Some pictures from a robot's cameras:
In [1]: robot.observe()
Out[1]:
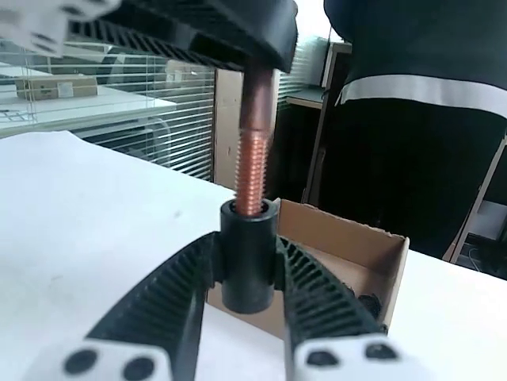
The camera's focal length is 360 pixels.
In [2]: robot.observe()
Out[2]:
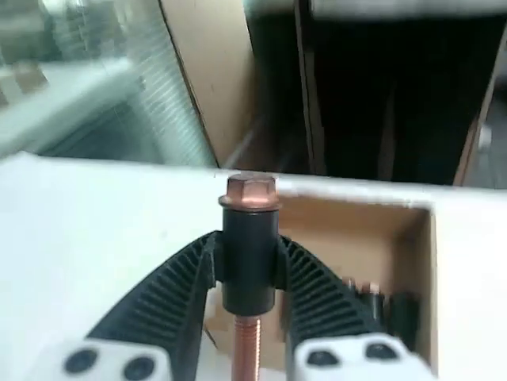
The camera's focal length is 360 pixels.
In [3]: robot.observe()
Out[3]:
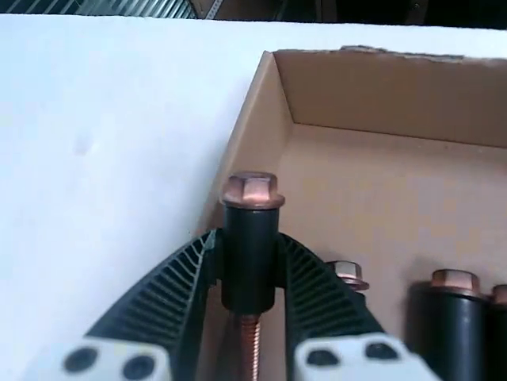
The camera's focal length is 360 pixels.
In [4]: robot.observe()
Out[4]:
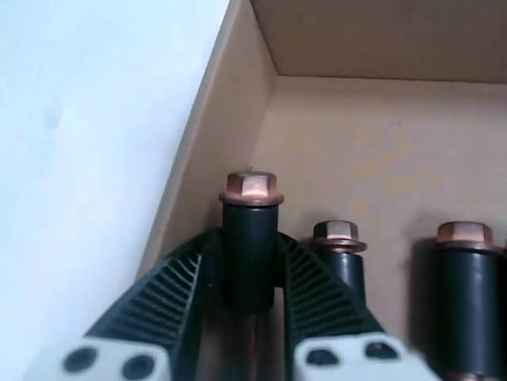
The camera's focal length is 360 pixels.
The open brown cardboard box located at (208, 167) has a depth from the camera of 0.156 m.
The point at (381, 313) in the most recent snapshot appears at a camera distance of 0.154 m.
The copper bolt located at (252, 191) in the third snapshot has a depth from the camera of 0.122 m.
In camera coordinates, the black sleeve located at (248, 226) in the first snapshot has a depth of 0.128 m.
